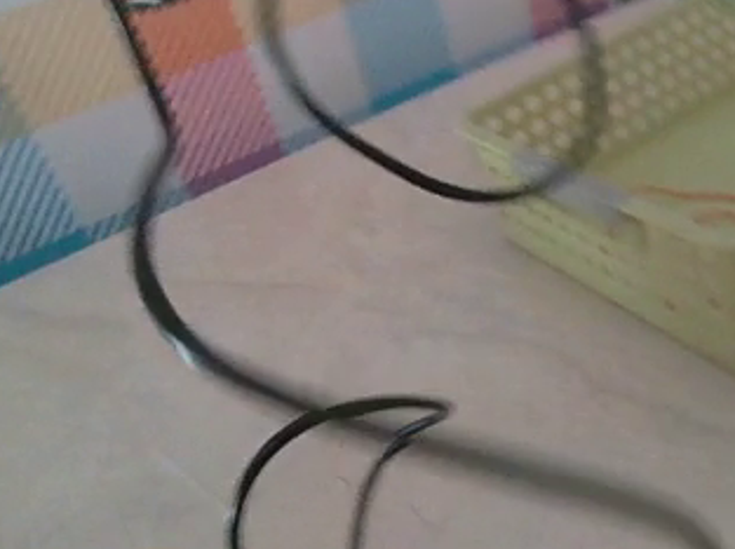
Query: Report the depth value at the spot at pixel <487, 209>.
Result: 58.5 centimetres
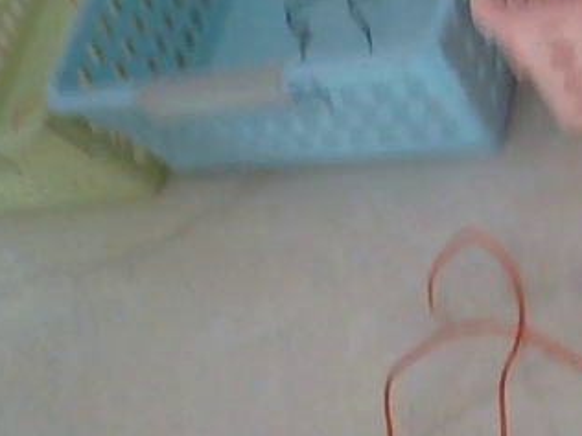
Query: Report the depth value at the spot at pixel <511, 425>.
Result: 25.0 centimetres
